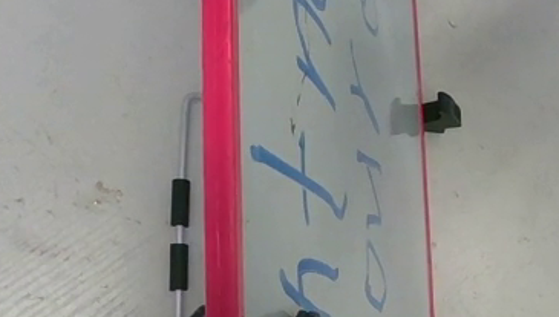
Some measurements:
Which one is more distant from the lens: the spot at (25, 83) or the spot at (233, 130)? the spot at (25, 83)
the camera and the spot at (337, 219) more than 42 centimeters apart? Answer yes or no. no
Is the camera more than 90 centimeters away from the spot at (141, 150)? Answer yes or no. no
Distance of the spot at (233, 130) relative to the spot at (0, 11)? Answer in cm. 30.4 centimeters
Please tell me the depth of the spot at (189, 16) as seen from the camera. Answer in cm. 41.2 centimeters
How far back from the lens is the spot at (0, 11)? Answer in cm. 38.2 centimeters
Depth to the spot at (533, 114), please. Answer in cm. 46.3 centimeters
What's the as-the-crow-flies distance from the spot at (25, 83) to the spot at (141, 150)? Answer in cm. 7.3 centimeters
